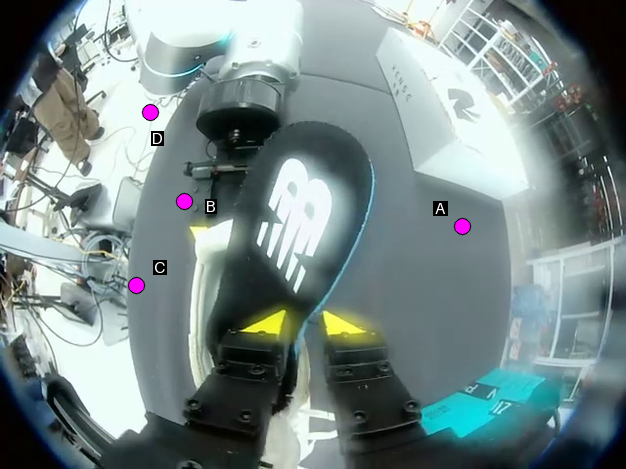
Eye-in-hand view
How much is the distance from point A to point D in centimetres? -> 189.2 cm
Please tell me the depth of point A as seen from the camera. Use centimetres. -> 27.8 cm
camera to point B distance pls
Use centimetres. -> 22.2 cm
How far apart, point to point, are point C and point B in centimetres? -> 12.9 cm
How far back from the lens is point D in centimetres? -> 102.1 cm
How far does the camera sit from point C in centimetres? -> 19.2 cm
